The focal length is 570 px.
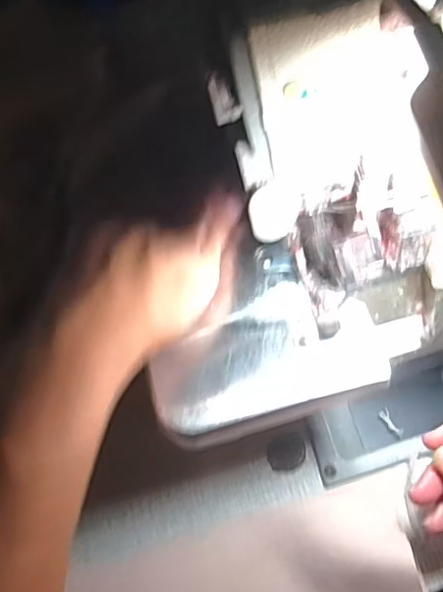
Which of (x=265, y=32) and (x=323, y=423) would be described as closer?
(x=265, y=32)

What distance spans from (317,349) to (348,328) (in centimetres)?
1.8

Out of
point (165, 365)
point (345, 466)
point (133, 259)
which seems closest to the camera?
point (133, 259)

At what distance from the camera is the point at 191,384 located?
0.911 feet

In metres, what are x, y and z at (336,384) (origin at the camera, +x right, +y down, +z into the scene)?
(0.056, 0.043, 0.267)

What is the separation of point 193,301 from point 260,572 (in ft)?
0.552

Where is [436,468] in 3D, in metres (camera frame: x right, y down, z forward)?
(0.111, 0.089, 0.278)

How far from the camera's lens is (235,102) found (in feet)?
0.638

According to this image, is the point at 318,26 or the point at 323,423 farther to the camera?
the point at 323,423

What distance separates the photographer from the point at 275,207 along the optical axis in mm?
224

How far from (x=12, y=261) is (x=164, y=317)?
117mm

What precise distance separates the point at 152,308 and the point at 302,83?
11.7cm

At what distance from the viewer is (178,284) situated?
0.261m

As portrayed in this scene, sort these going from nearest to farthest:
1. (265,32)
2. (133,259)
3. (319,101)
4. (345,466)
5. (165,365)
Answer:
(265,32)
(319,101)
(133,259)
(165,365)
(345,466)

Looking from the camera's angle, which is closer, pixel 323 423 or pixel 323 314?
pixel 323 314

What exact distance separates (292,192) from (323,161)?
0.017 meters

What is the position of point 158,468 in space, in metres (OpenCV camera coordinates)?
(-0.038, 0.110, 0.373)

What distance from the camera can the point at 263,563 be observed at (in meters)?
0.324

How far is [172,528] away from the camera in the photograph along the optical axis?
14.07 inches

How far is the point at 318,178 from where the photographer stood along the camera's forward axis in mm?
221

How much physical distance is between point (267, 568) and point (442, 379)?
19.0 centimetres

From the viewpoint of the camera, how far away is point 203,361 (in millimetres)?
282

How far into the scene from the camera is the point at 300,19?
17.6 cm
